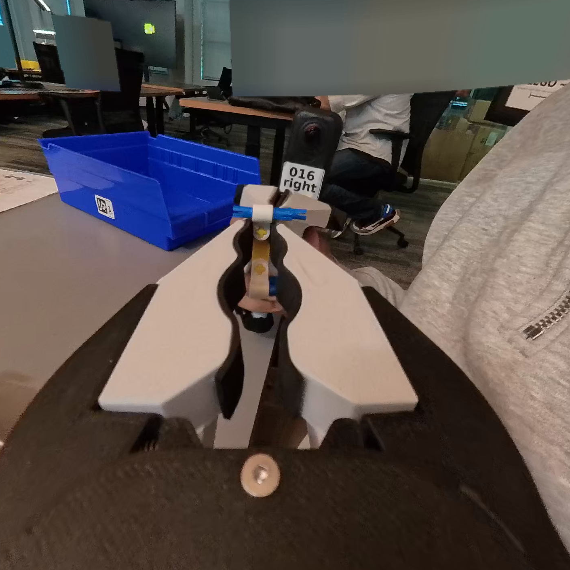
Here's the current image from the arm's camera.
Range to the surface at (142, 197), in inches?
About 15.7 in.
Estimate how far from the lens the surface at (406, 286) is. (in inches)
71.6 in from the camera.
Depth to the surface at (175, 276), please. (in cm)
Approximately 9.6 cm.
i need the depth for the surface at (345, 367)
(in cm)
The depth is 7.4 cm.
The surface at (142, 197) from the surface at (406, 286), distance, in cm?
That's roughly 165.0 cm.
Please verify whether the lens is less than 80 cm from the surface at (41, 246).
yep
